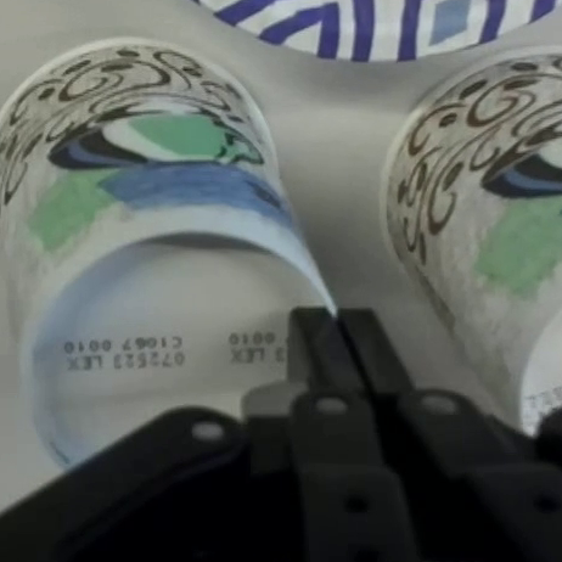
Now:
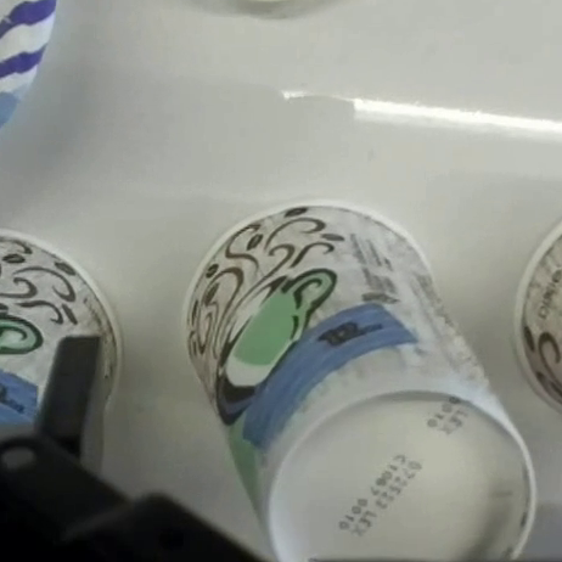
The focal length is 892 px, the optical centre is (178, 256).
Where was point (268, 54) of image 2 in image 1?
out of view
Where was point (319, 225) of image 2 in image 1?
out of view
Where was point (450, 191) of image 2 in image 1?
out of view
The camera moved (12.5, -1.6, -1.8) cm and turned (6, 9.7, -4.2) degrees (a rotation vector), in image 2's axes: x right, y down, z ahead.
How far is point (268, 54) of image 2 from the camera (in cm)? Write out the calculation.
Match in image 1: out of view, so can't triangulate
Depth ≈ 27.7 cm
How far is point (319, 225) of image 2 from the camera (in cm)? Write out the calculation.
Match in image 1: out of view, so can't triangulate
Depth ≈ 27.5 cm
